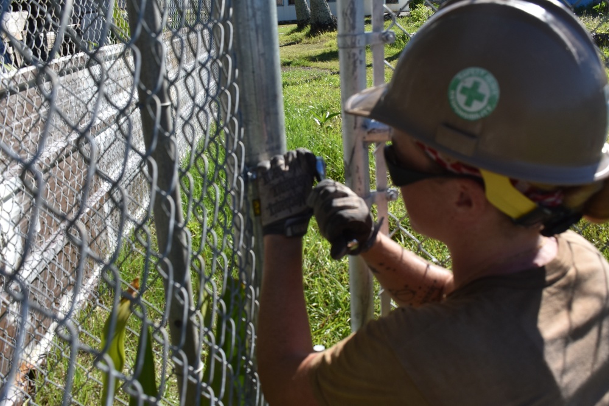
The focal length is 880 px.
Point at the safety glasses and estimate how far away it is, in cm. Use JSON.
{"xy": [412, 174], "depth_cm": 105.9}
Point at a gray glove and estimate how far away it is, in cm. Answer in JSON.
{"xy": [285, 192], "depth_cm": 112.2}
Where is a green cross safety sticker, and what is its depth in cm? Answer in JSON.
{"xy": [473, 93], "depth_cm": 99.2}
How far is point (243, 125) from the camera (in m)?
1.125
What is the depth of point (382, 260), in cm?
126.1
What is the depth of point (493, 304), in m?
1.003
